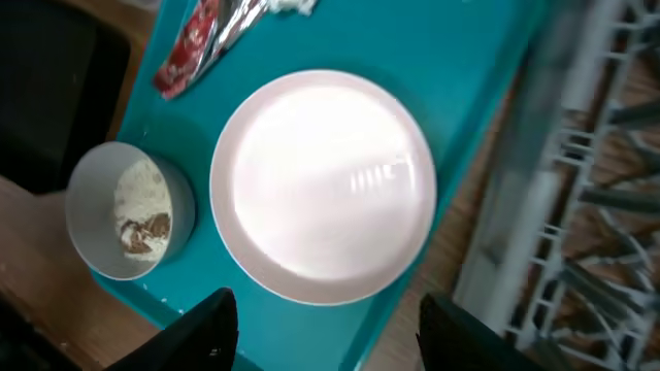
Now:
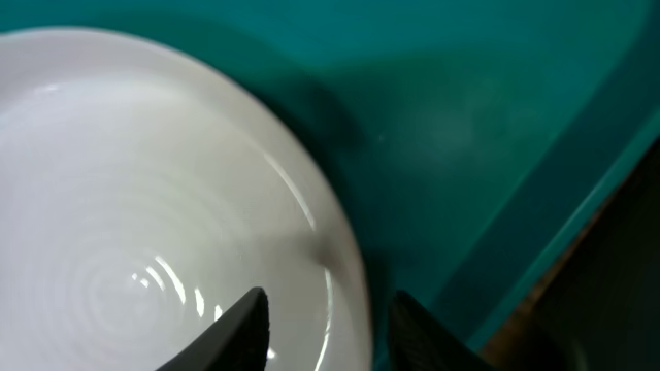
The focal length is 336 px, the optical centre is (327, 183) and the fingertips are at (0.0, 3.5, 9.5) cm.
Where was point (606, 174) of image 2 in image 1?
[502, 80]
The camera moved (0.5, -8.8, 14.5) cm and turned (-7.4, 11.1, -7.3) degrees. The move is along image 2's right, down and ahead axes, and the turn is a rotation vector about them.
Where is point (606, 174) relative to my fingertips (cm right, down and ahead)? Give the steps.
In image 1: (502, 80)
Lens distortion: small
With the camera's turn undone = (502, 80) rotated by (7.4, -11.1, 7.3) degrees = (445, 60)
Shift in x = 445 - 606 = -161 px
Pixels from centre = 445 - 327 = 118 px
Depth = (focal length * move right - pixels from centre * move ahead) / shift = (336 * 0.5 - 118 * 14.5) / (-161) = (168 - 1711) / (-161) = -1543 / (-161) = 9.6 cm
Right of the camera ~ 8.1 cm
Down from the camera ~ -0.3 cm
From the fingertips = (right, down, depth) - fingertips = (8.1, -0.3, 9.6) - (0.0, 3.5, 9.5) = (8.1, -3.8, 0.1) cm
Between the fingers? no
